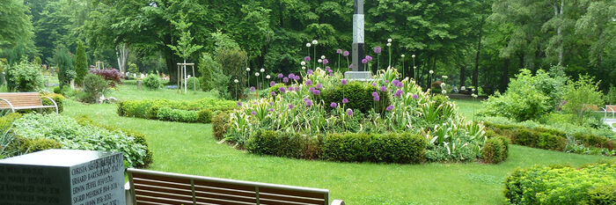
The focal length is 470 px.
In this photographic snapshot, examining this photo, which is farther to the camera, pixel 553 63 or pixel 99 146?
pixel 553 63

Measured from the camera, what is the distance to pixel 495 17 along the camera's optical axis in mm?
26281

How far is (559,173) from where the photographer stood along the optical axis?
504 cm

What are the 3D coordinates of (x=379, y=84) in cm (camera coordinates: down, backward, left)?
(-39, -1002, -153)

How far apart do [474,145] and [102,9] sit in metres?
27.8

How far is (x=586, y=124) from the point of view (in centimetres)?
1217

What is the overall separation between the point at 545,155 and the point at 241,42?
21.9 metres

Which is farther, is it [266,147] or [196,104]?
[196,104]

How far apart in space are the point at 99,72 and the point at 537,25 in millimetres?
23879

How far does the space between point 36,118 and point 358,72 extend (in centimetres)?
656

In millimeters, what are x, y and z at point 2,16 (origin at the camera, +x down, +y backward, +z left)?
(-6082, -33219, 21567)

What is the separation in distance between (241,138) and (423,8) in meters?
24.0

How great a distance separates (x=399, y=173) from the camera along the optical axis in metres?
7.48

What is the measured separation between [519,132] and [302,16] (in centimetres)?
2205

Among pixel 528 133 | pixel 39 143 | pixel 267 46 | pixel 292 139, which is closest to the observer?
pixel 39 143

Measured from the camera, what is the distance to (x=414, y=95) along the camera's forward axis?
905cm

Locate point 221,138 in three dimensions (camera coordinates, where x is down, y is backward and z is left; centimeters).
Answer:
(79, -1029, 189)

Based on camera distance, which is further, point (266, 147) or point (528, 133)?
point (528, 133)

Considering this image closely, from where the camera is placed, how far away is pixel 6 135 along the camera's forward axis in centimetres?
613

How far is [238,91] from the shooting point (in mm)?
18000

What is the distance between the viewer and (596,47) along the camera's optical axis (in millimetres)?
22781

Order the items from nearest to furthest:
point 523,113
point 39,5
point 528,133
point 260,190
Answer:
point 260,190
point 528,133
point 523,113
point 39,5

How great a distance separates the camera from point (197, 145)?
948 cm
